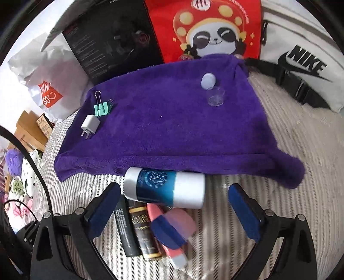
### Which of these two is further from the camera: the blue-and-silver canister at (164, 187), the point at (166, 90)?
The point at (166, 90)

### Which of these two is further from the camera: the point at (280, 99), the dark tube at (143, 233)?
The point at (280, 99)

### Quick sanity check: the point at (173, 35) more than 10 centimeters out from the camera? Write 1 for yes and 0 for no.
1

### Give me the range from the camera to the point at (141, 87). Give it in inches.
9.9 inches

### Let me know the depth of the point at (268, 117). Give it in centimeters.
16.2 centimeters

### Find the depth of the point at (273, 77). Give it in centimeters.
20.4 centimeters

